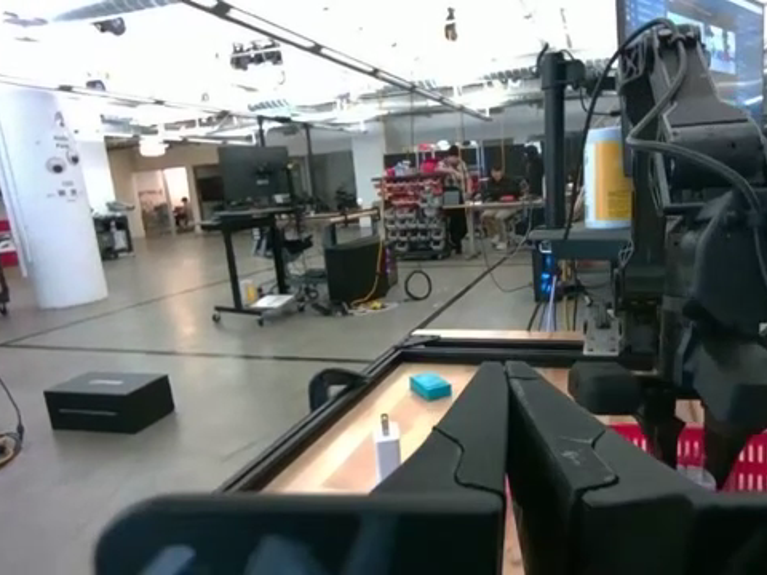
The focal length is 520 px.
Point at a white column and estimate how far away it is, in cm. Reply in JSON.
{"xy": [31, 134], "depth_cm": 435.3}
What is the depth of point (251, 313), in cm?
411.1
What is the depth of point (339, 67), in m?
5.060
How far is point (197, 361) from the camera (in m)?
3.382
